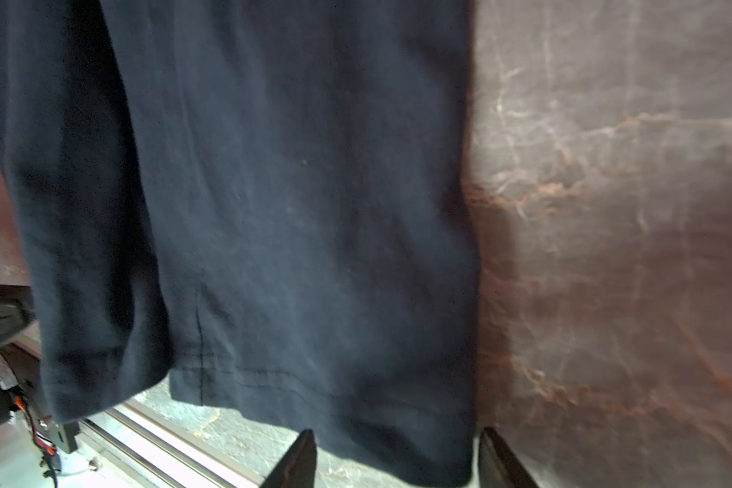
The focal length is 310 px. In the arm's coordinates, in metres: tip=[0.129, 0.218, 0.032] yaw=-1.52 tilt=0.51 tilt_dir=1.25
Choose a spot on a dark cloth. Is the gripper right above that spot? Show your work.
Dark cloth: pixel (228, 147)
Spot straight below the gripper: (402, 428)
Gap right in the image ≈ -0.059 m
Gap up in the image ≈ 0.082 m
Image right, in the arm's axes = (cos(yaw), sin(yaw)) = (cos(-1.52), sin(-1.52)) = (0.051, -0.999)
Image up, in the arm's axes = (-sin(yaw), cos(yaw)) = (0.999, 0.051)
Move = gap right × image right + gap up × image up = -0.059 × (0.051, -0.999) + 0.082 × (0.999, 0.051) = (0.079, 0.063) m
New position = tip + move = (0.129, 0.218) + (0.079, 0.063) = (0.208, 0.281) m
Distance to move = √(0.079² + 0.063²) = 0.101 m
Lined up (within 0.02 m)? 0.101 ≥ 0.02, so no
